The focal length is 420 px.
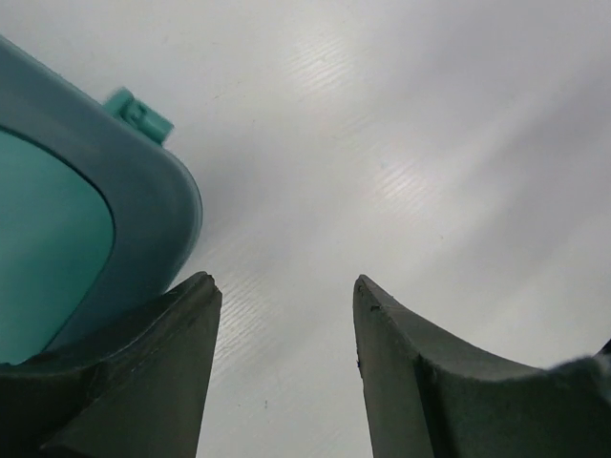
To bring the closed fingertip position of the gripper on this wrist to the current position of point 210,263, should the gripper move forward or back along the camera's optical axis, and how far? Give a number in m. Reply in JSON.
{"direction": "forward", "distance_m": 0.115}

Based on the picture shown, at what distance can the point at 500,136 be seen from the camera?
0.347 m

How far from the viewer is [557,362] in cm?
38.8

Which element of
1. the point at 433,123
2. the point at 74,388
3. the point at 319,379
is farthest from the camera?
the point at 433,123

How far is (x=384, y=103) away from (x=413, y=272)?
0.129 meters

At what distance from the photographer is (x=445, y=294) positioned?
0.335 meters

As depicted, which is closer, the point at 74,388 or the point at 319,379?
the point at 74,388

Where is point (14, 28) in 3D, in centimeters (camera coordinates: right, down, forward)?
(-15.7, -10.8, 21.8)

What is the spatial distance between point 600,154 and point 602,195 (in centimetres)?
3.9

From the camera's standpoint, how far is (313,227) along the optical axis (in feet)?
0.949

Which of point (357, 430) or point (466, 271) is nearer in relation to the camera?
point (357, 430)

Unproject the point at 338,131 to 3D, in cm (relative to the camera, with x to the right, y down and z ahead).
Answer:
(2.3, -6.9, 29.2)

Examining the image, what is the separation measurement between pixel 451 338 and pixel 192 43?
9.28 inches

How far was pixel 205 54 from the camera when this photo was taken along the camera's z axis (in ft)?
0.841

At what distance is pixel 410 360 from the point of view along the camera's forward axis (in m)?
0.074

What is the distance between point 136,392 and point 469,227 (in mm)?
313

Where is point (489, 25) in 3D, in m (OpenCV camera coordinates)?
(0.148, -0.164, 0.336)

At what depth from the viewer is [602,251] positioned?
1.323 ft

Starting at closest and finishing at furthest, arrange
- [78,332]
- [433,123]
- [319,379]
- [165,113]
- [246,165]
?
[78,332], [165,113], [246,165], [319,379], [433,123]

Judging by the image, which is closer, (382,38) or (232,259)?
(232,259)

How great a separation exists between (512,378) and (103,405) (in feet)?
0.191

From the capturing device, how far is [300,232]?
0.938 feet

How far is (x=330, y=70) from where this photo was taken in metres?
0.288

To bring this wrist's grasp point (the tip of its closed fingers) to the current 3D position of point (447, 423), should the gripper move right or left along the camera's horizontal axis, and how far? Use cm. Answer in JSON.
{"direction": "right", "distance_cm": 2.6}

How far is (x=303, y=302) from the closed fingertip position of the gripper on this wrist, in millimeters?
145

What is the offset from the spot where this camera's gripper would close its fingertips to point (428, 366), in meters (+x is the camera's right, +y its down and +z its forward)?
(0.028, 0.004, -0.081)

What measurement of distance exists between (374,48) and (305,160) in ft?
0.321
